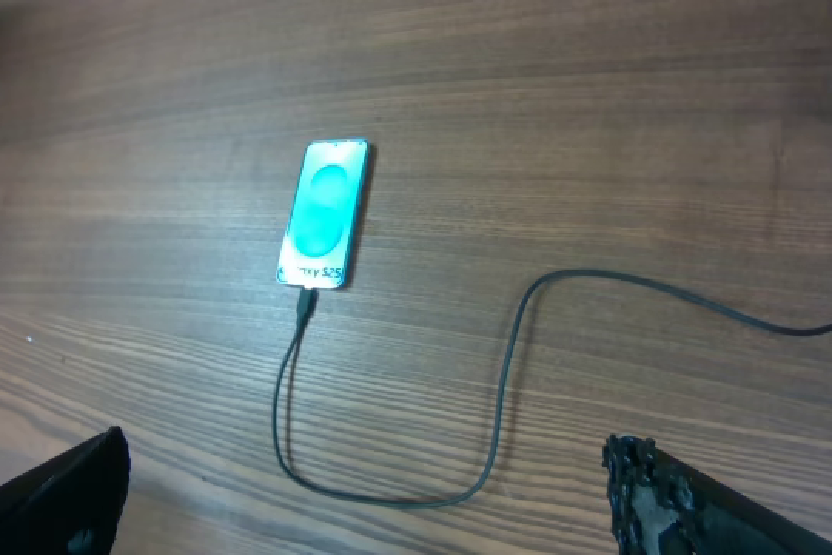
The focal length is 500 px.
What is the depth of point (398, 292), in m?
0.425
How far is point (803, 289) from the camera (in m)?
0.322
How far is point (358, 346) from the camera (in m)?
0.423
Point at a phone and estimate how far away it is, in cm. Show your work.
Location: (318, 244)
Edge pixels: (309, 286), (338, 141)
Size in the image = sqrt((338 - 309)**2 + (286 - 141)**2) = 148 px
Real size ~ 14.5 cm
Distance from the camera = focal length * real size / size in the image = 500 * 14.5 / 148 = 49.0 cm
